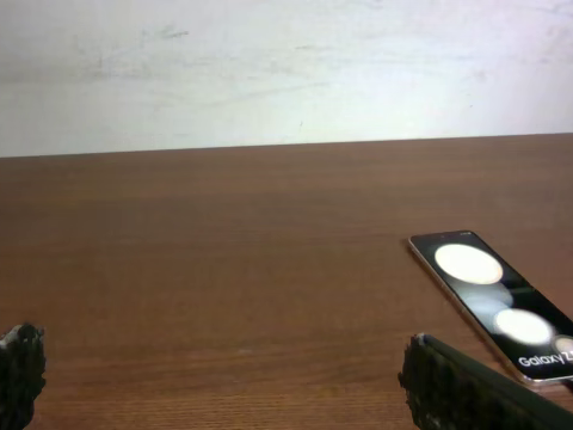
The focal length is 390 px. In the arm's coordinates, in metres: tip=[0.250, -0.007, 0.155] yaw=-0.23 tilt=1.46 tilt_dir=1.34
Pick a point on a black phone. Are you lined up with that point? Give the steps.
Black phone: at (547, 348)
Where the gripper would land if lowered vertically: below the picture
Error right in the picture ≈ 0.224 m
Error up in the picture ≈ 0.123 m
Picture right, in the arm's axes = (cos(yaw), sin(yaw)) = (cos(-0.23), sin(-0.23)) = (0.974, -0.228)
Picture up, in the arm's axes = (-sin(yaw), cos(yaw)) = (0.228, 0.974)
Move = error right · picture right + error up · picture up = 0.224 · (0.974, -0.228) + 0.123 · (0.228, 0.974) = (0.246, 0.069) m
Goal = tip + move = (0.250, -0.007) + (0.246, 0.069) = (0.496, 0.062) m
Length of the move = √(0.246² + 0.069²) = 0.255 m
Lined up (within 0.02 m)? 0.255 ≥ 0.02, so no
